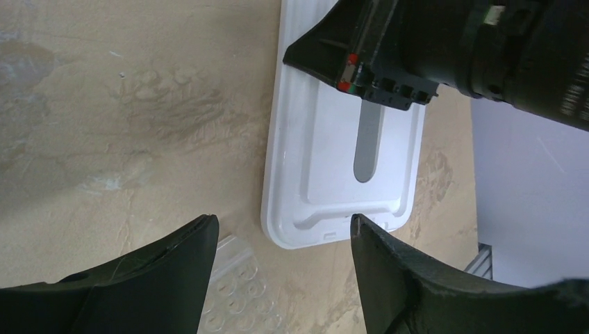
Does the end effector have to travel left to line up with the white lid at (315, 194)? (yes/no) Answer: no
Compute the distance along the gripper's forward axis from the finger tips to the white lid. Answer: 3.7 in
